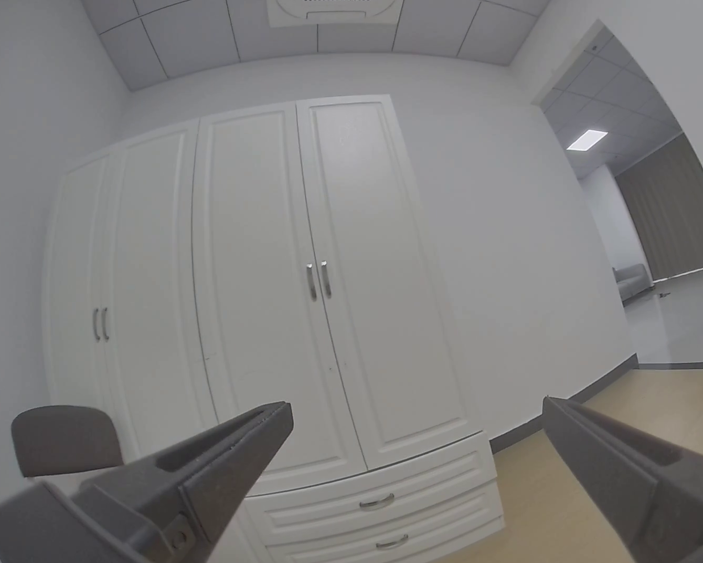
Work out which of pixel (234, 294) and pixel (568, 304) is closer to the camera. pixel (234, 294)
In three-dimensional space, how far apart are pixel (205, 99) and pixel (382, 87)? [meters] 1.3
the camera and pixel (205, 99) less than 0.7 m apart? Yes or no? No
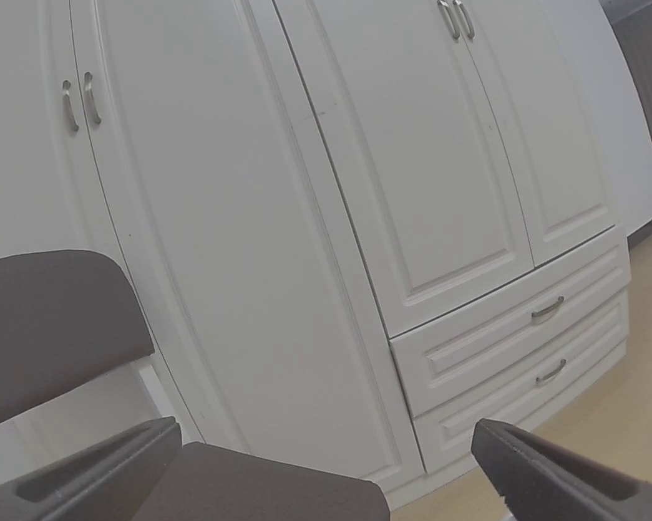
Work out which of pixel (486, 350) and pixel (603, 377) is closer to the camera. pixel (486, 350)
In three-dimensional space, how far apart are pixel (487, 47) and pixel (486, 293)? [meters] 0.6
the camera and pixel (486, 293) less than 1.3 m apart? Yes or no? Yes
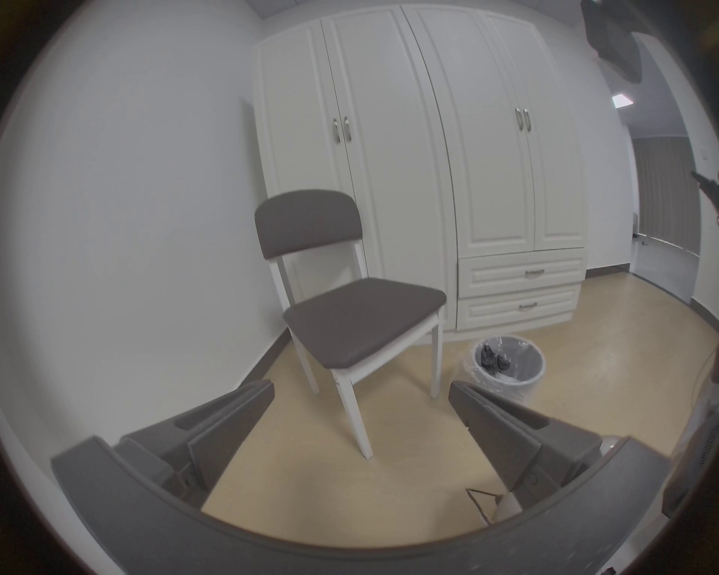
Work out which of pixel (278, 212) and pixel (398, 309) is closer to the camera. pixel (398, 309)
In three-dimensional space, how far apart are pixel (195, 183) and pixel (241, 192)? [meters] 0.3
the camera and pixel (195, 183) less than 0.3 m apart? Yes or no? No
